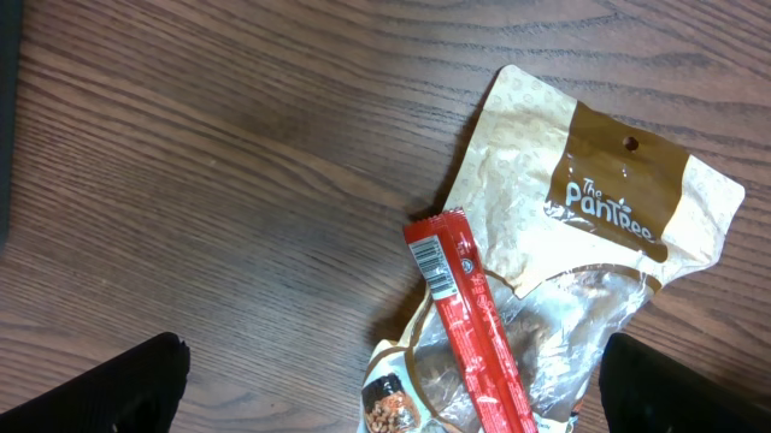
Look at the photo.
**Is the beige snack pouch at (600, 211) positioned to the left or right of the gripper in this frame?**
For the beige snack pouch at (600, 211), it's right.

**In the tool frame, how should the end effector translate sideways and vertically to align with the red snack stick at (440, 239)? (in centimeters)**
The gripper should go 2.8 cm right and 2.7 cm down.

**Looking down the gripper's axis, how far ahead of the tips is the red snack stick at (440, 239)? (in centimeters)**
Still 10.5 cm.

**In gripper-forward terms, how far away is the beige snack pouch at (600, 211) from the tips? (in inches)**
The beige snack pouch at (600, 211): 4.1 in.

